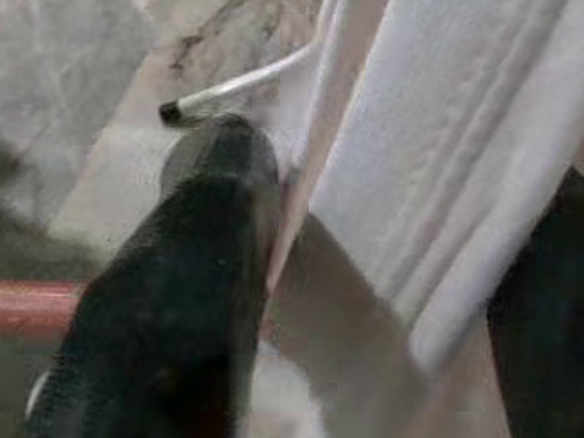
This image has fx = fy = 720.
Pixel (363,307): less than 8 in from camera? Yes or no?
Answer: yes
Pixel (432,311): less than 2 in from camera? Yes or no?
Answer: no
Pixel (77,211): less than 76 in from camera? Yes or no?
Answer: yes
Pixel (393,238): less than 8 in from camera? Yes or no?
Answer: yes
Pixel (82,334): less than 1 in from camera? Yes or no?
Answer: no
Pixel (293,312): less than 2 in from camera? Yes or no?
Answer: no
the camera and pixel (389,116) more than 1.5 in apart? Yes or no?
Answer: yes
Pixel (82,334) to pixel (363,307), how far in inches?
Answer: 1.5
